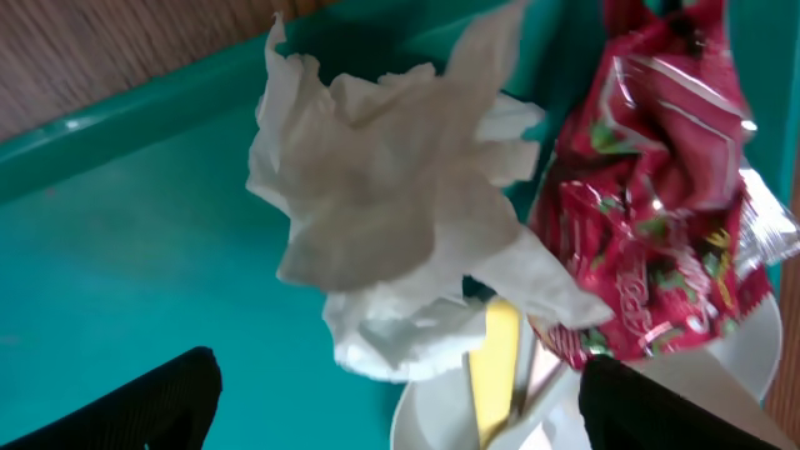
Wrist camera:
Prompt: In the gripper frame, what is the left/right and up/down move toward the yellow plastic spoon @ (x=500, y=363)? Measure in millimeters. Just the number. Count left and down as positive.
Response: -43, 57

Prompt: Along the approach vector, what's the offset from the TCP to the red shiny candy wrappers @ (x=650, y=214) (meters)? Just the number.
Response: 0.041

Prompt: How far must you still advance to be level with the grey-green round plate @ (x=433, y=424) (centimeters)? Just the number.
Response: 6.3

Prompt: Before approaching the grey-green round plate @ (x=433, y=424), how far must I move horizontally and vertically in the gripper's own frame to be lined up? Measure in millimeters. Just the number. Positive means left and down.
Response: -16, 100

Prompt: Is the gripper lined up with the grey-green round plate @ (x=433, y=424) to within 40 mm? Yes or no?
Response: no

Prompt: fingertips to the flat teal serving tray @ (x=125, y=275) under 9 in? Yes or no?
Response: yes

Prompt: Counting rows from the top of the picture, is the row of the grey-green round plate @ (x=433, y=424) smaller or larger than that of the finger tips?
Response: larger

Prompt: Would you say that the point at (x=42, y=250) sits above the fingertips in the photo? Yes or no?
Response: yes

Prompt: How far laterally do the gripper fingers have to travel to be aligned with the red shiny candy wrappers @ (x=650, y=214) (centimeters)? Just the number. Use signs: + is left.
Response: -7.7

